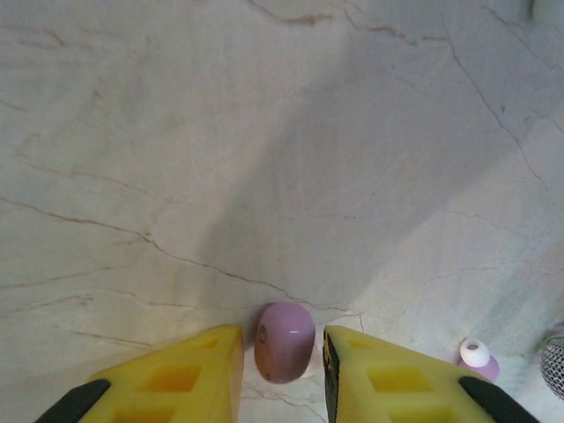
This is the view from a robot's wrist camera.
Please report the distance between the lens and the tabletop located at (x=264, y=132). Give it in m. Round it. 0.08 m.
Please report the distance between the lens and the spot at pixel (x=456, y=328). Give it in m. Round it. 0.16 m.
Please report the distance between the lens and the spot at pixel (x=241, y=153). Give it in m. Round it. 0.08 m.
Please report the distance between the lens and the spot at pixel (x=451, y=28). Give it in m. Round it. 0.09 m.
